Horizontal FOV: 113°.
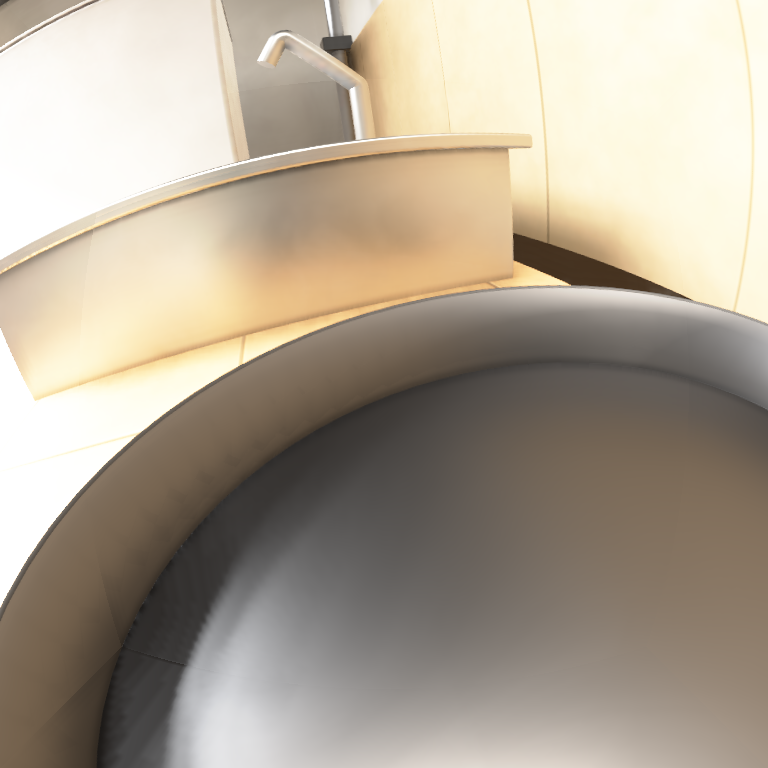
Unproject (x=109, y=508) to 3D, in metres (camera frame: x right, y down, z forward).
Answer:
(-0.090, 0.041, 0.100)

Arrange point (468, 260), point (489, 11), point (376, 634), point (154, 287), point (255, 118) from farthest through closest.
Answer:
point (255, 118), point (489, 11), point (468, 260), point (154, 287), point (376, 634)

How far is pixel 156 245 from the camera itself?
246 mm

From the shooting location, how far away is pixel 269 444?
0.16 metres

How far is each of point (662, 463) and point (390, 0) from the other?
44.40 inches

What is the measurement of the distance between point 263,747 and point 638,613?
0.351ft

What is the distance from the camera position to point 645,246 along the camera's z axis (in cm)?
33.4

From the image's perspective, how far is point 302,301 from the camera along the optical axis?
0.30m

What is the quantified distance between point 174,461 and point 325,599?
0.07 meters

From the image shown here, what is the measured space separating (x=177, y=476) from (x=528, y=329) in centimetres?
17.9

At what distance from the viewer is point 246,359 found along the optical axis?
0.26 meters

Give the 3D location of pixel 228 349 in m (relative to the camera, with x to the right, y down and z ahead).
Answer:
(-0.120, -0.027, 0.283)

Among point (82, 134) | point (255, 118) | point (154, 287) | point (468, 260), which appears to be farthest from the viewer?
point (255, 118)

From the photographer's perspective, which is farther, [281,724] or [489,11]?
[489,11]

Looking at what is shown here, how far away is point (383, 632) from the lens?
0.302 ft

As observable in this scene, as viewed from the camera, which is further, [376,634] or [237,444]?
[237,444]

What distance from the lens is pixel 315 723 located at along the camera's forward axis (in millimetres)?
70

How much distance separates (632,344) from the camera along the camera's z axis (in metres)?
0.18

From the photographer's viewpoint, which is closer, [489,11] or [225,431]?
[225,431]

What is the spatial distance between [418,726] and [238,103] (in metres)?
1.78

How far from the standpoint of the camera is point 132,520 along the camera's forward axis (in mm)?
107

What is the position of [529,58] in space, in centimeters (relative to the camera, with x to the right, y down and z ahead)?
(19.9, -44.4, 37.2)

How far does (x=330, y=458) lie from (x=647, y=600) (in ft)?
0.42
